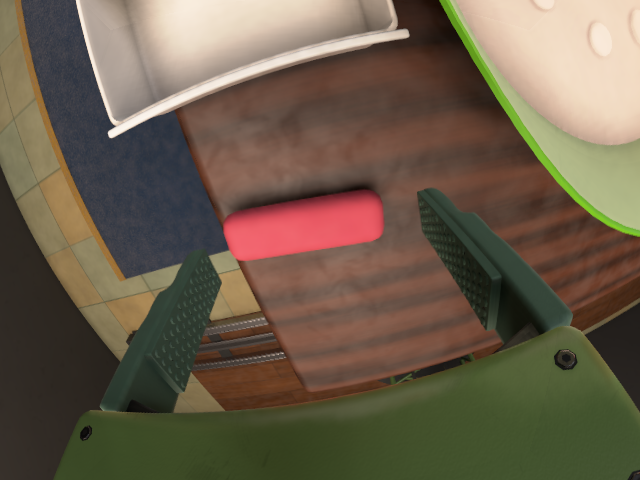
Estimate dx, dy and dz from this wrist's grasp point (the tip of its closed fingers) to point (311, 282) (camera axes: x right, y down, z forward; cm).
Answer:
(-0.6, 4.6, 18.9)

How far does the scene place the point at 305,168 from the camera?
10.82 inches

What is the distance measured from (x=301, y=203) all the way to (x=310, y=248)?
0.042 metres

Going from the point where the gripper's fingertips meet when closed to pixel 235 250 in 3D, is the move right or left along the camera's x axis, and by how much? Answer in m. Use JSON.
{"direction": "left", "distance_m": 0.075}

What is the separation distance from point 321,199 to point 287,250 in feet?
0.183

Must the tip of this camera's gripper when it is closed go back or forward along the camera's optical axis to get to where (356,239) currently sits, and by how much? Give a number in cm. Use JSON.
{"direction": "forward", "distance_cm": 13.2}

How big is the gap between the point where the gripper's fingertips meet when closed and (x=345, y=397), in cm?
10.4

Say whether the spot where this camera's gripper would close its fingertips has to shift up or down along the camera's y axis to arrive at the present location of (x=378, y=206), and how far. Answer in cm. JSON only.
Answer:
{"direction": "up", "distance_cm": 2.9}

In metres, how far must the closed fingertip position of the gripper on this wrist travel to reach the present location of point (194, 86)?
0.122

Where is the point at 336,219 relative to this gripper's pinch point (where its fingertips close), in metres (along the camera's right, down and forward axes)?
(0.018, -0.018, 0.121)

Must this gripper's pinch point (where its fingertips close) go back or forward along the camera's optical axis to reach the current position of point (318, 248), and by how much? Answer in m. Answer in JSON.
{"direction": "forward", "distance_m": 0.139}

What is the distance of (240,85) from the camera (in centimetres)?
23.6

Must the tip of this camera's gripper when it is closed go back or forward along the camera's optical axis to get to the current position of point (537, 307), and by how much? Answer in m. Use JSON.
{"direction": "back", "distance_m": 0.086}

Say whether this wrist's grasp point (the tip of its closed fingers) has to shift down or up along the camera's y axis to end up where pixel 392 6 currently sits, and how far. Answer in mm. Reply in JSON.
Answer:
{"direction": "up", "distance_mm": 140}

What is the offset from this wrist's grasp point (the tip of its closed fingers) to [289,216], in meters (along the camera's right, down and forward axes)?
(-0.023, -0.020, 0.120)

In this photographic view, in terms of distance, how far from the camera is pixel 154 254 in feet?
3.601

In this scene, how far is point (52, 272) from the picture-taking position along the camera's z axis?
44.49 inches

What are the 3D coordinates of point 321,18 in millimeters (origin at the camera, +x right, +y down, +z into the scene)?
(1, -180, 208)

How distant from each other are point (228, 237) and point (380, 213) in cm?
13.9

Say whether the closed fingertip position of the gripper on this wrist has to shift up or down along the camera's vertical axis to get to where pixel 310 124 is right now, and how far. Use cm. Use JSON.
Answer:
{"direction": "up", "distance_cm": 10.0}
